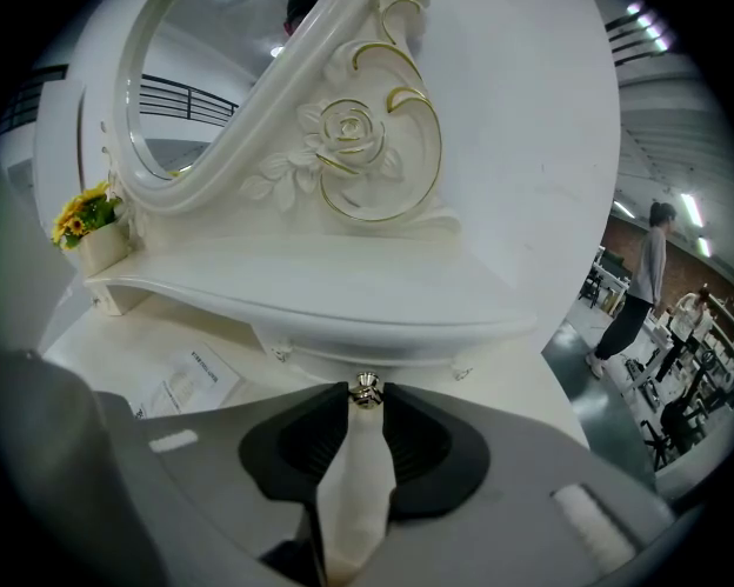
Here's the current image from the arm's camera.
1. How far does the little shelf at pixel (282, 288) sit from point (480, 314), in inches? No need to be exact. Answer in JSON.
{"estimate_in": 4}
2. camera to the little shelf at pixel (282, 288) distance pls
I need it in inches. No need to be exact. Answer in JSON.
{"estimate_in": 3}
3. Please compare point (480, 420) and point (480, 314) and say which is nearer to the camera. Answer in JSON.
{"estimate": "point (480, 420)"}
4. What's the as-the-crow-flies distance from point (345, 172) to point (480, 420), in inches? No need to be exact. Answer in JSON.
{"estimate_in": 8}
